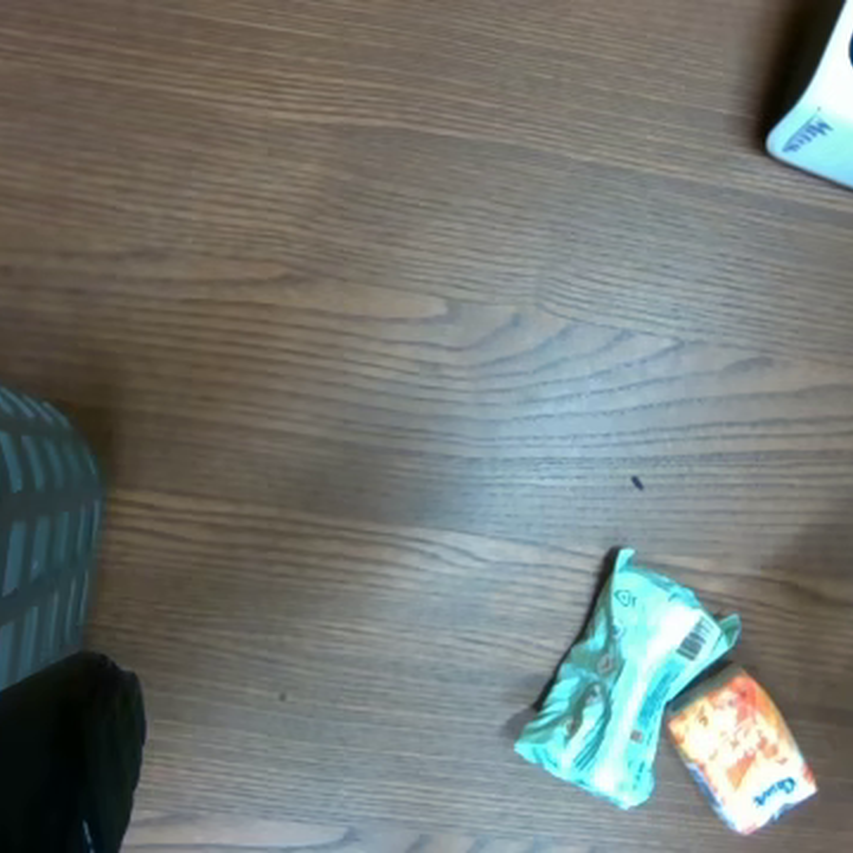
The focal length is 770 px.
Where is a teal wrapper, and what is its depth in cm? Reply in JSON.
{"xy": [650, 643], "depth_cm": 39.6}
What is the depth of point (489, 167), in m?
0.41
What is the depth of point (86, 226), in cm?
38.8
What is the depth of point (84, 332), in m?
0.39
